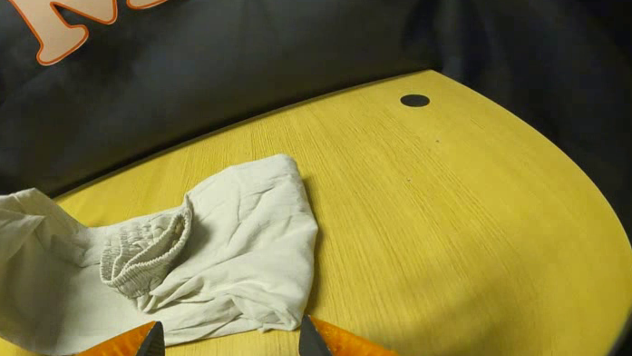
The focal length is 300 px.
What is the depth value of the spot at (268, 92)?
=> Roughly 55.9 cm.
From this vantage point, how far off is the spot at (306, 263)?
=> It's 25.0 cm away.
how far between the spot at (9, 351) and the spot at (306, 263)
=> It's about 50.4 cm.
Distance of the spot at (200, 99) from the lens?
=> 52.2 cm.
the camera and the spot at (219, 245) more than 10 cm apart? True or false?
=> true
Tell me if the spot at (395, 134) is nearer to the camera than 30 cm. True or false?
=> false
